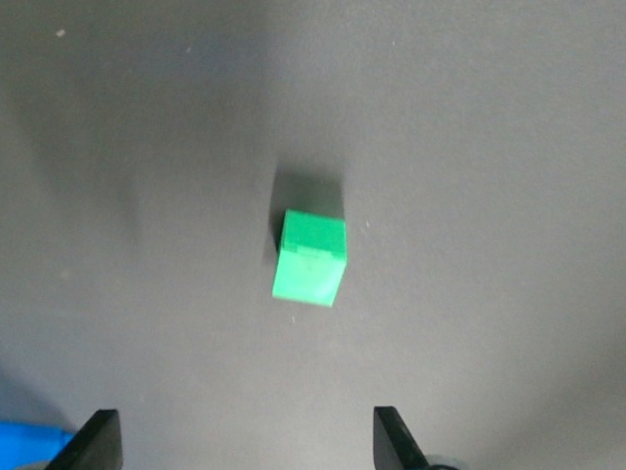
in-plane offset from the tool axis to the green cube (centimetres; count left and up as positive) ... [-3.0, 7.1]
